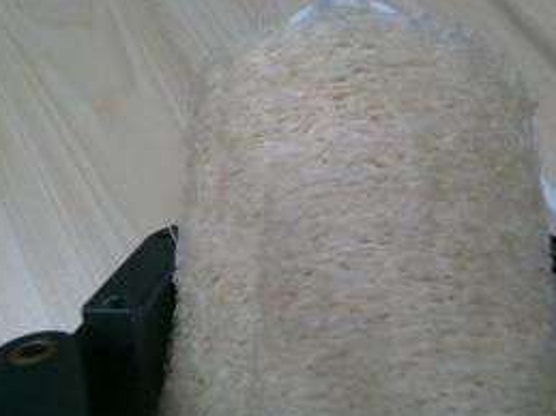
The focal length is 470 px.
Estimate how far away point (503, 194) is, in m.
0.069
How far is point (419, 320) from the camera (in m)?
0.061
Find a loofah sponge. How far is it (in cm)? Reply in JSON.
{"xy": [357, 273], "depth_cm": 6.2}
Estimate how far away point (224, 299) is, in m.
0.067
